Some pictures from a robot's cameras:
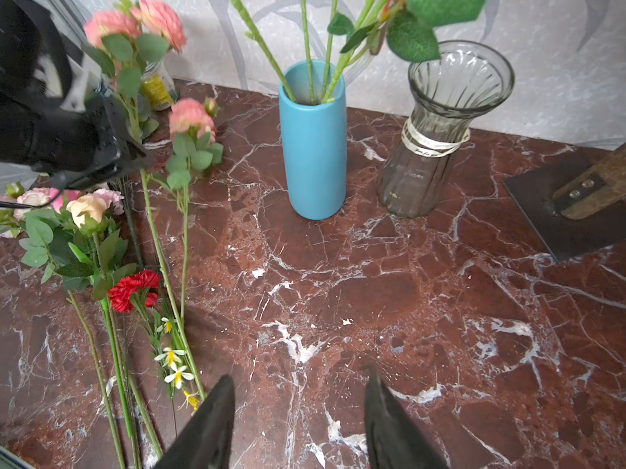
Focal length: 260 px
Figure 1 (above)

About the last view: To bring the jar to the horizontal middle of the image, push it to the left.
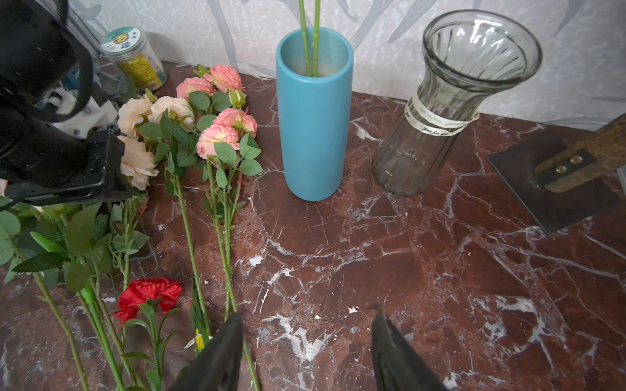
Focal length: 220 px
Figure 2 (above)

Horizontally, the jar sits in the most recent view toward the right.
